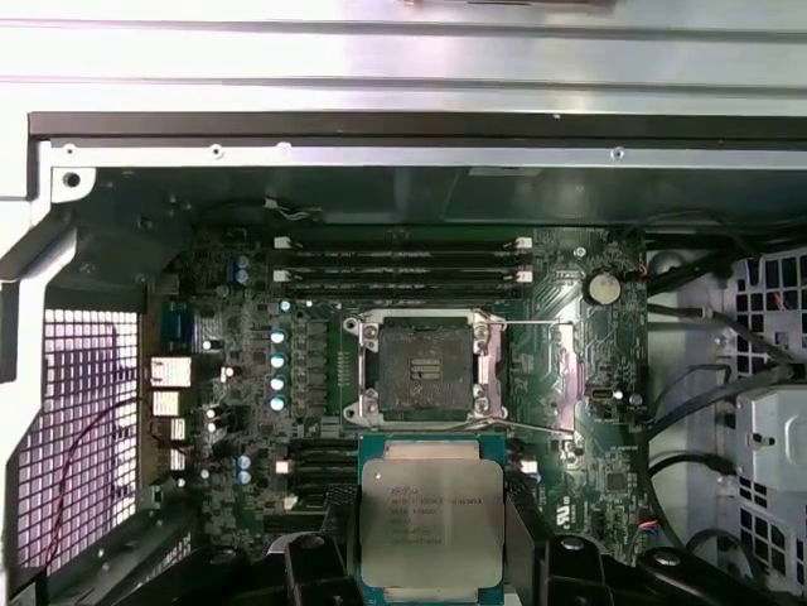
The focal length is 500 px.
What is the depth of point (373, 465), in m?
0.150
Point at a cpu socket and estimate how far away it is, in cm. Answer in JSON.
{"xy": [426, 360], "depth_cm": 31.5}
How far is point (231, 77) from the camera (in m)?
0.343
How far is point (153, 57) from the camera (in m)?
0.342
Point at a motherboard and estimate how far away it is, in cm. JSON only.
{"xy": [332, 335], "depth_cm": 31.7}
